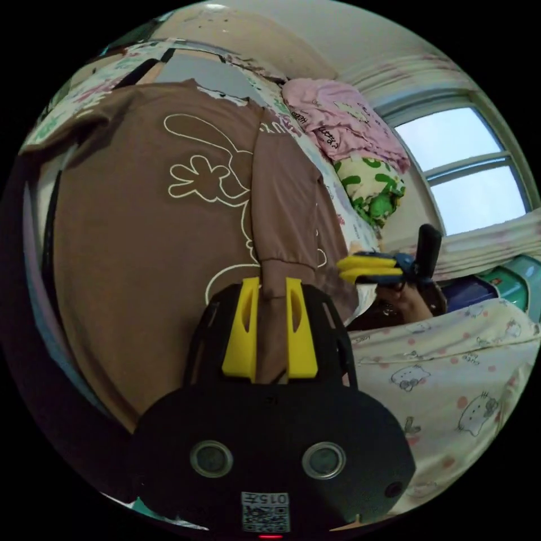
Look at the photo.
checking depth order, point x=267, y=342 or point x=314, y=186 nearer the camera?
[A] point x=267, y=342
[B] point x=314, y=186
[A] point x=267, y=342
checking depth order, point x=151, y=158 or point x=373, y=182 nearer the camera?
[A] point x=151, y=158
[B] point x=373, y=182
[A] point x=151, y=158
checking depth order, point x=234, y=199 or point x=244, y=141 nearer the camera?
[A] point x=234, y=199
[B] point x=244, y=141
[A] point x=234, y=199
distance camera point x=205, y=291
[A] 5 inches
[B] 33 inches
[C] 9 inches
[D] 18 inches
[C] 9 inches
